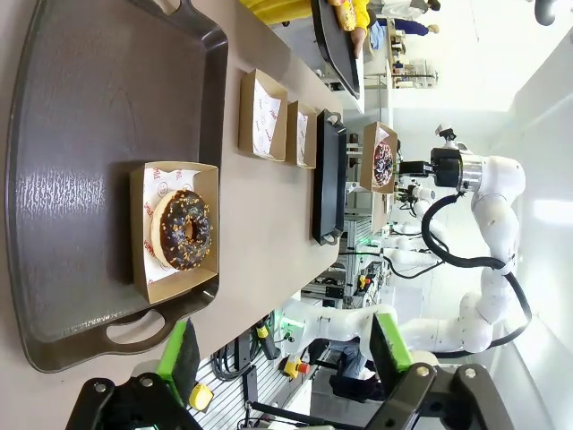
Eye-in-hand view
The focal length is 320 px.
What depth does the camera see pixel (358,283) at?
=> 2792 millimeters from the camera.
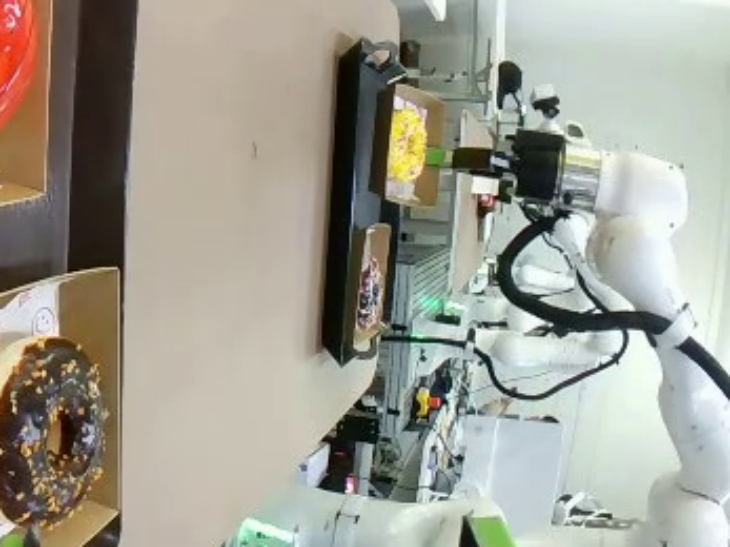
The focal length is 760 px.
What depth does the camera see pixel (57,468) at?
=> 330 millimeters from the camera.
